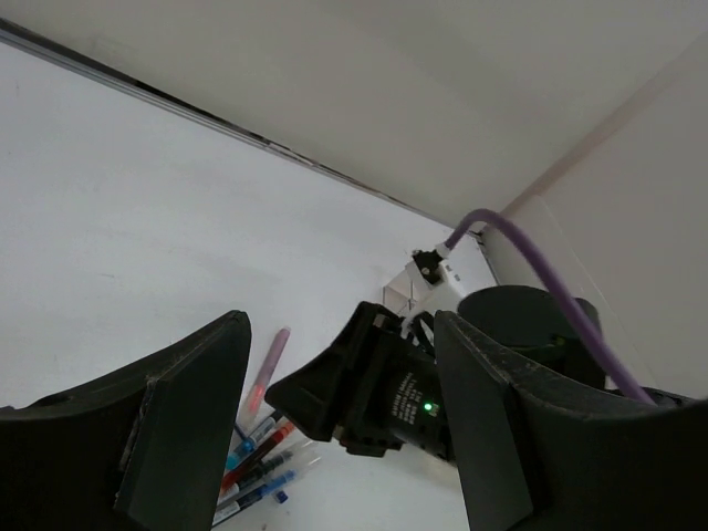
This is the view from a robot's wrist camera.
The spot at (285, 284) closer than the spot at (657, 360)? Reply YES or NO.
YES
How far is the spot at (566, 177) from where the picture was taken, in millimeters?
883 mm
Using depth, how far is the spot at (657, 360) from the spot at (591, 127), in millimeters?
443 mm
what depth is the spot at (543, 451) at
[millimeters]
62 mm
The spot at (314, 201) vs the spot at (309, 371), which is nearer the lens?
The spot at (309, 371)
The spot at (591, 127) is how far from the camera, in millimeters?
828 mm
